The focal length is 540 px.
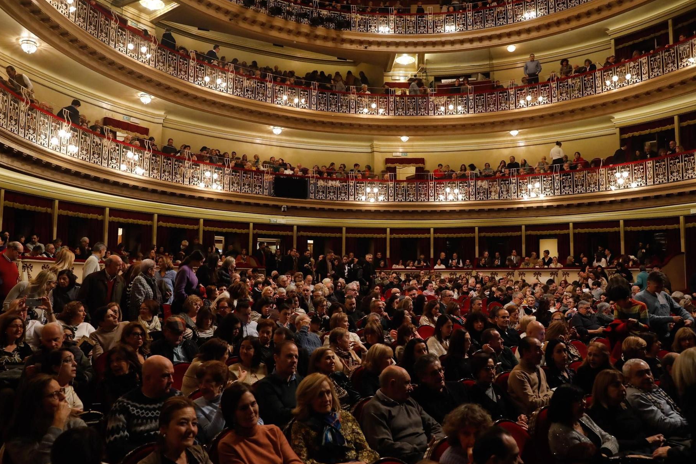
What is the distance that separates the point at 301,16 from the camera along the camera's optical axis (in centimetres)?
1957

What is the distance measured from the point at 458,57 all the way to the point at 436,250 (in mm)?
7773

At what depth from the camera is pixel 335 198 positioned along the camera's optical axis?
19064 millimetres

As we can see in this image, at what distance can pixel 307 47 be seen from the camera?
20540 mm

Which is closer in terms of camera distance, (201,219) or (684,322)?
(684,322)

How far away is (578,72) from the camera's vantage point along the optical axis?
59.0 ft

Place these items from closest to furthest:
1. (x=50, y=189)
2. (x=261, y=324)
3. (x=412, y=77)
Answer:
1. (x=261, y=324)
2. (x=50, y=189)
3. (x=412, y=77)

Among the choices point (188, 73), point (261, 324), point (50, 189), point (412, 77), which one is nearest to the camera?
point (261, 324)

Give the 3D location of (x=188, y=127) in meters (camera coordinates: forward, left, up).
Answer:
(18.79, 5.55, 3.64)

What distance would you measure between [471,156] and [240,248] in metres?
9.77

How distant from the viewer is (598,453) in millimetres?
3024

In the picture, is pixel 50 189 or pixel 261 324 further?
pixel 50 189

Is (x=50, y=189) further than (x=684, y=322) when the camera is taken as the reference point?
Yes

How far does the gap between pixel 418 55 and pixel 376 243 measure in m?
7.81

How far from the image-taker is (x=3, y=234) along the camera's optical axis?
10235 millimetres

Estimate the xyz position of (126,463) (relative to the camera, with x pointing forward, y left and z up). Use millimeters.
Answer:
(2701, 1109, -1159)

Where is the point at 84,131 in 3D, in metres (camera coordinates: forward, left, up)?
(13.34, 6.51, 2.49)

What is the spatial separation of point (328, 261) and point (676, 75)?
10970 mm

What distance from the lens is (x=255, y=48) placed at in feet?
68.3

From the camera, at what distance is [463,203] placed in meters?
19.0

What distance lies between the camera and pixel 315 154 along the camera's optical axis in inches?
840

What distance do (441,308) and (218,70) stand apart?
481 inches

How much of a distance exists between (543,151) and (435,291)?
32.7ft
